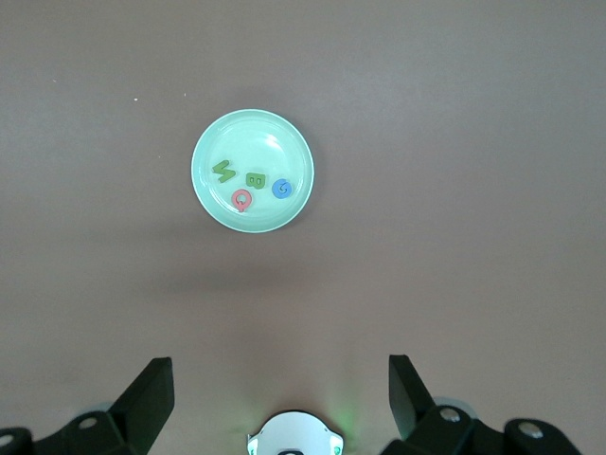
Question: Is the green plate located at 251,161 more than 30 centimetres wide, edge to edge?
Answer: No.

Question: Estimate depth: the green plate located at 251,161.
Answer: Around 0.609 metres.

